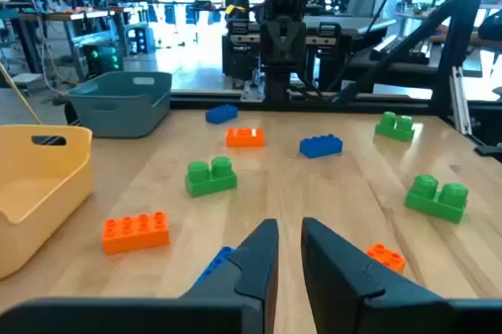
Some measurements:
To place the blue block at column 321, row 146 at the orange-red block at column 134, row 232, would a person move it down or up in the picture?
Down.

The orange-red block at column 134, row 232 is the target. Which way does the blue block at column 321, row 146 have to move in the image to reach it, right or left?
Left.

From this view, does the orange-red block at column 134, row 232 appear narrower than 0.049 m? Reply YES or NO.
YES.

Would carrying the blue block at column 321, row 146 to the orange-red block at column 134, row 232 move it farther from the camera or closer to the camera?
Closer.

